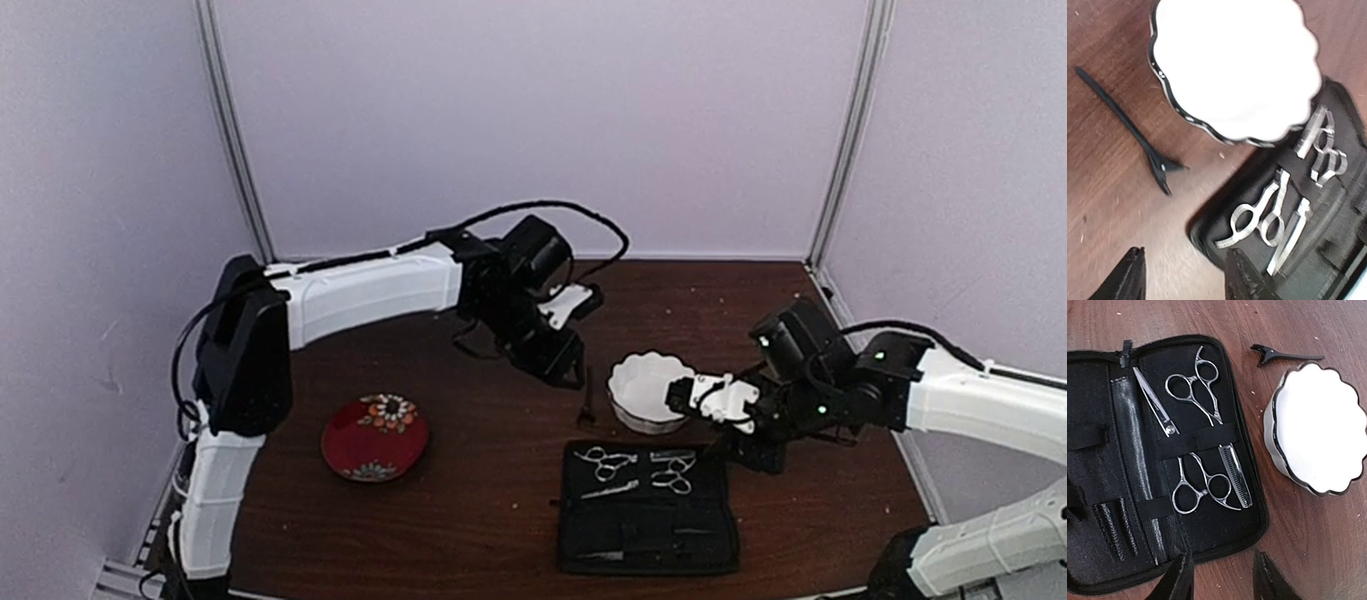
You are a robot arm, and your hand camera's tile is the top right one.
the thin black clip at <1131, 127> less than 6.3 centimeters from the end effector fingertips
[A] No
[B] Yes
[A]
